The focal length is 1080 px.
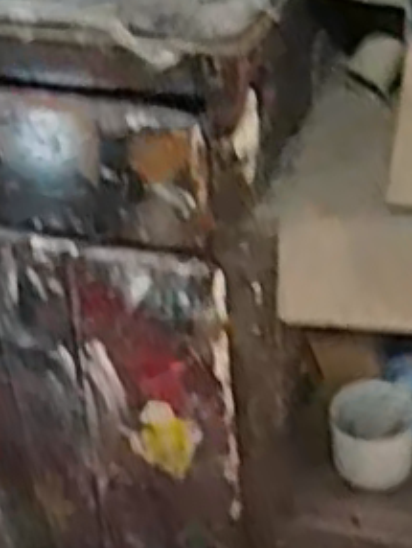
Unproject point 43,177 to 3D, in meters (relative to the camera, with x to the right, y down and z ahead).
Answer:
(-0.100, -0.060, 0.676)

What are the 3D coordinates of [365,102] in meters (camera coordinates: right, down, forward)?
(0.112, -0.121, 0.757)

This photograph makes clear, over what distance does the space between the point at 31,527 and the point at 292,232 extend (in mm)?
420

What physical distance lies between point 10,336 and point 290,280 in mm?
240

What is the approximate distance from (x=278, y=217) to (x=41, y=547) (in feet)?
1.426

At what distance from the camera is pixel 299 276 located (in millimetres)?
653

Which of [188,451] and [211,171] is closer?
[211,171]

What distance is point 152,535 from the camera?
88.2 centimetres

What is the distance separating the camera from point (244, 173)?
65.0 centimetres

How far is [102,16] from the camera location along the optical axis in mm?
632

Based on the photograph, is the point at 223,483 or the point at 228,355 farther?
the point at 223,483

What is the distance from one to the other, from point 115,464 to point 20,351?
0.390 ft

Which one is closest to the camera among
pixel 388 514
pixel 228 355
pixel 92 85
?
pixel 92 85

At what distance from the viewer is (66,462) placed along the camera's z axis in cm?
85.8

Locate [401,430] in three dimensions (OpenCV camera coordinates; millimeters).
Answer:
(148, 118, 813)

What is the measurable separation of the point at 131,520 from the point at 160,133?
383mm

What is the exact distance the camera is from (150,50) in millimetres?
619

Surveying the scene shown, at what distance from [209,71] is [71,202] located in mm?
130

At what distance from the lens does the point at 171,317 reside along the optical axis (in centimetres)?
72.4

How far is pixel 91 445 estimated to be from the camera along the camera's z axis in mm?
829

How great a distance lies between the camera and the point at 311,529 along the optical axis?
83.0cm

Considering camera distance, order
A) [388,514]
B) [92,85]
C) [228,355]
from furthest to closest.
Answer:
[388,514] > [228,355] > [92,85]
